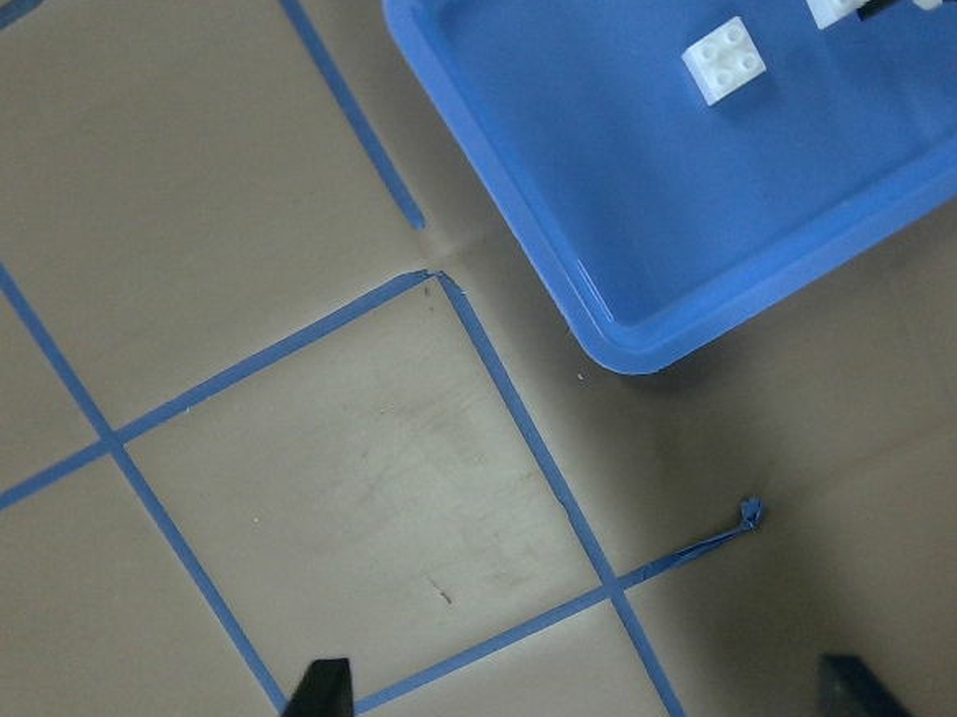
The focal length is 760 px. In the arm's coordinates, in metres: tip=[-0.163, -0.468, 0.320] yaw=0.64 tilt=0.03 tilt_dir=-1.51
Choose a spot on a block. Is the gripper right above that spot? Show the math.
Block: at (724, 61)
Where the gripper would land: (561, 411)
Gap right in the picture ≈ 0.092 m
Gap up in the picture ≈ 0.200 m
Picture right, in the arm's axes = (cos(yaw), sin(yaw)) = (cos(0.64), sin(0.64)) = (0.802, 0.597)
Picture up, in the arm's axes = (-sin(yaw), cos(yaw)) = (-0.597, 0.802)
Move = gap right · picture right + gap up · picture up = 0.092 · (0.802, 0.597) + 0.200 · (-0.597, 0.802) = (-0.046, 0.215) m
Target = tip + move = (-0.163, -0.468) + (-0.046, 0.215) = (-0.209, -0.253) m
Length of the move = √((-0.046)² + 0.215²) = 0.220 m
Lined up (within 0.02 m)? 0.220 ≥ 0.02, so no
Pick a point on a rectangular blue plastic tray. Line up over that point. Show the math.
Rectangular blue plastic tray: at (668, 215)
Where the gripper would land: (561, 411)
Gap right in the picture ≈ 0.066 m
Gap up in the picture ≈ 0.119 m
Picture right, in the arm's axes = (cos(yaw), sin(yaw)) = (cos(0.64), sin(0.64)) = (0.802, 0.597)
Picture up, in the arm's axes = (-sin(yaw), cos(yaw)) = (-0.597, 0.802)
Move = gap right · picture right + gap up · picture up = 0.066 · (0.802, 0.597) + 0.119 · (-0.597, 0.802) = (-0.018, 0.135) m
Target = tip + move = (-0.163, -0.468) + (-0.018, 0.135) = (-0.181, -0.333) m
Length of the move = √((-0.018)² + 0.135²) = 0.136 m
Lined up before the move (within 0.02 m)? 0.136 ≥ 0.02, so no
